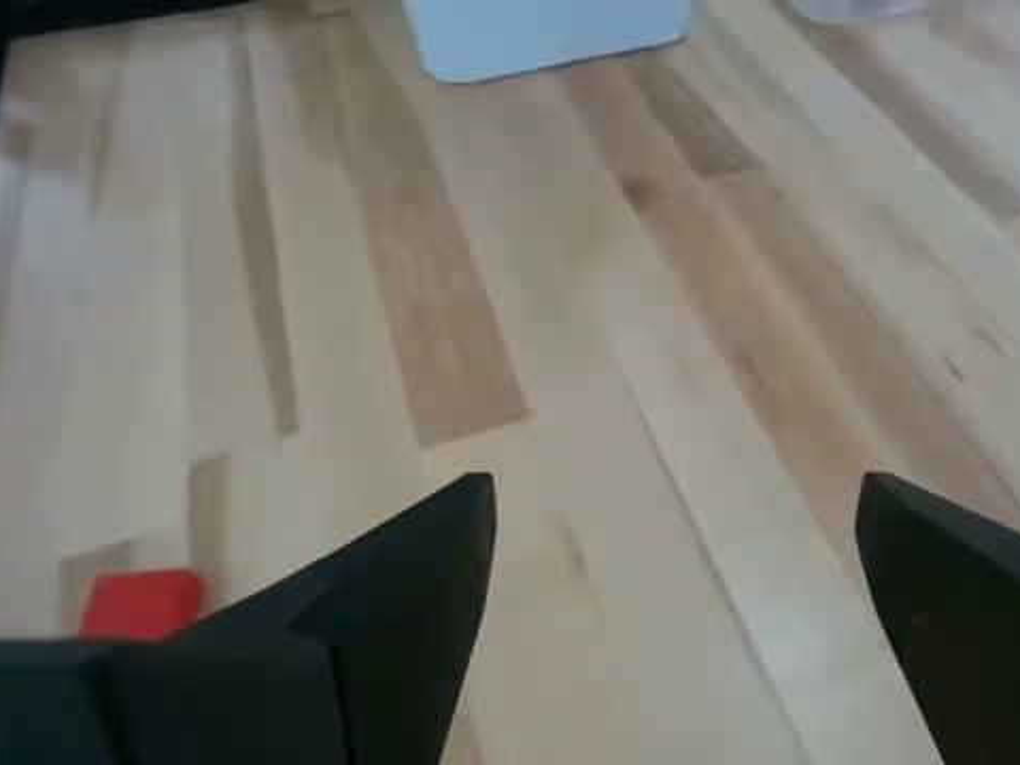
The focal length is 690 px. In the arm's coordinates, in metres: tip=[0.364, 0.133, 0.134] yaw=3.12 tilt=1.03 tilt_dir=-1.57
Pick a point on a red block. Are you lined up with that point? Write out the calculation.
Red block: at (145, 604)
Spot straight below the gripper: (663, 720)
Error right in the picture ≈ -0.171 m
Error up in the picture ≈ 0.030 m
Picture right, in the arm's axes = (cos(yaw), sin(yaw)) = (cos(3.12), sin(3.12)) = (-1.000, 0.022)
Picture up, in the arm's axes = (-sin(yaw), cos(yaw)) = (-0.022, -1.000)
Move = error right × picture right + error up × picture up = -0.171 × (-1.000, 0.022) + 0.030 × (-0.022, -1.000) = (0.170, -0.034) m
Goal = tip + move = (0.364, 0.133) + (0.170, -0.034) = (0.534, 0.099) m
Length of the move = √(0.170² + (-0.034)²) = 0.173 m
Lined up (within 0.02 m)? 0.173 ≥ 0.02, so no
